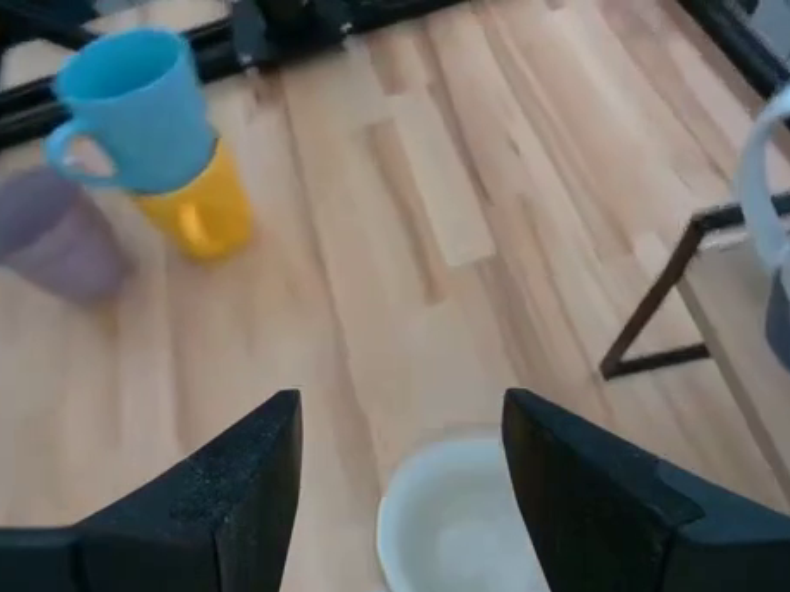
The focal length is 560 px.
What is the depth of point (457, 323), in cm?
42.1
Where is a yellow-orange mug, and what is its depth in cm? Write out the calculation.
Pixel: (200, 214)
Edges: (167, 234), (241, 186)
Span in pixels = sqrt((241 - 167)^2 + (234 - 186)^2) = 88 px
True span ≈ 7.0 cm
Distance = focal length * true span / span in pixels = 560 * 7.0 / 88 = 44.5 cm
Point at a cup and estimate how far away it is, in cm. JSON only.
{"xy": [43, 233], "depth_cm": 42.4}
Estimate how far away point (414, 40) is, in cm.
57.5
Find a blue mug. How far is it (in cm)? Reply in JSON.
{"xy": [137, 109], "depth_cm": 34.9}
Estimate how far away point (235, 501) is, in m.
0.06
